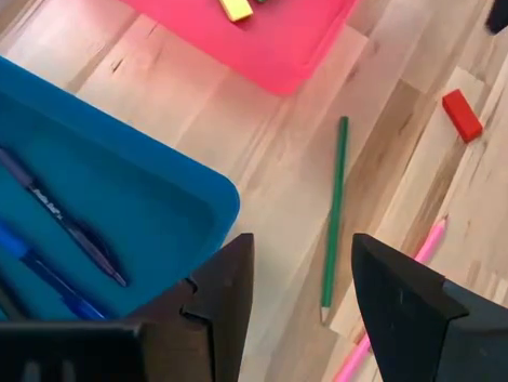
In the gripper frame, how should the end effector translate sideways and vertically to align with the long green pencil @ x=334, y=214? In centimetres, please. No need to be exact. right by 4, down by 6
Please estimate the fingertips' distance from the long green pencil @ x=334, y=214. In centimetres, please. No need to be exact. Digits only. 19
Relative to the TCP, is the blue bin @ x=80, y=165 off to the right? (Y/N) N
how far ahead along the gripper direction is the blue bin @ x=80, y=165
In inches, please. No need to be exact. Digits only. 6
